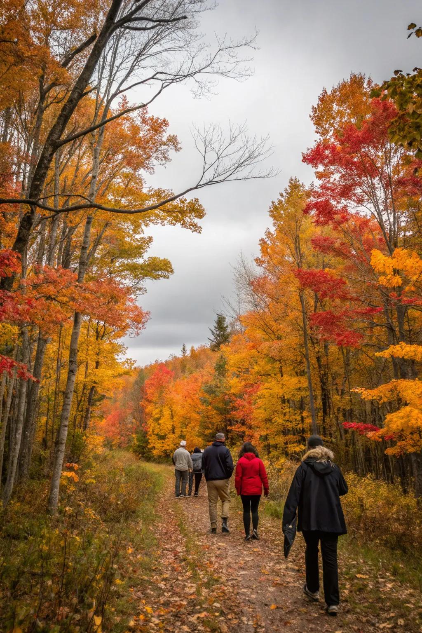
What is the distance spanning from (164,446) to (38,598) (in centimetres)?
2958

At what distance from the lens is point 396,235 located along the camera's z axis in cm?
1028

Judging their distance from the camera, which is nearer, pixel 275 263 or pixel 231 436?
pixel 275 263

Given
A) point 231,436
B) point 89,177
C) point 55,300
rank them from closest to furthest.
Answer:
point 55,300 → point 89,177 → point 231,436

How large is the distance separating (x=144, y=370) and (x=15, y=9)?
63.0 metres

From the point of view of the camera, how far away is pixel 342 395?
18.7 metres

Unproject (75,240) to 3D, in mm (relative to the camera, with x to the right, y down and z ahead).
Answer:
(-5217, -2937, 12875)

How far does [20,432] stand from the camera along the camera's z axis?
24.8ft

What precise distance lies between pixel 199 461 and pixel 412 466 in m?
7.48

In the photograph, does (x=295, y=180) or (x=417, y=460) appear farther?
(x=295, y=180)

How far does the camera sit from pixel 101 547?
4.69m

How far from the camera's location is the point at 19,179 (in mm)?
9141

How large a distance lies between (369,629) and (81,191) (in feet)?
38.0

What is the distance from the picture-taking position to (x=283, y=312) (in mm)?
16594

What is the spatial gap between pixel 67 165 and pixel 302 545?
12.9 metres

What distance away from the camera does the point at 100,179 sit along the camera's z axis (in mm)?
10969

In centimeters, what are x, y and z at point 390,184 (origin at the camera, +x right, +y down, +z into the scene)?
(528, -386, 984)

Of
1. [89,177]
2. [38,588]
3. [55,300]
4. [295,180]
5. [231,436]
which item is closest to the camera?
[38,588]

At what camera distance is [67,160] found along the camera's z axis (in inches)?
360

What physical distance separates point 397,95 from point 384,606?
573cm

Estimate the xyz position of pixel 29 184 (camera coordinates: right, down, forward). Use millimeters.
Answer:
(-4594, -3361, 8500)

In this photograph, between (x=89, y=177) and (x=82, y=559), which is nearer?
(x=82, y=559)

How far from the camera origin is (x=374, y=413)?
21.4 m
